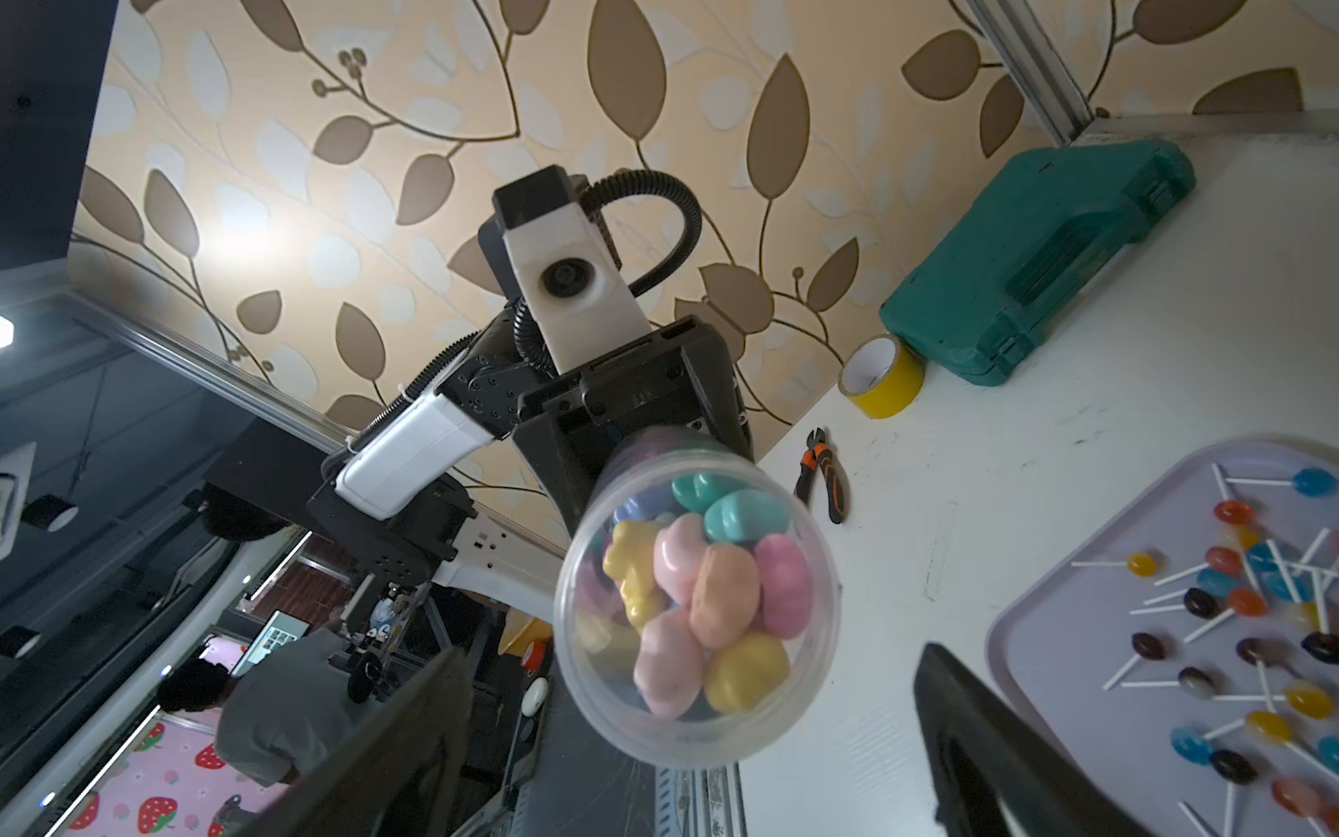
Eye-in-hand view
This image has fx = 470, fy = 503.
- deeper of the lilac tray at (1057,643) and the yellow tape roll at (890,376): yellow tape roll
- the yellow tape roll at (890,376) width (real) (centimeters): 10
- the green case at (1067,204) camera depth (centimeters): 45
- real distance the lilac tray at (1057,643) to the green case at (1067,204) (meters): 0.37
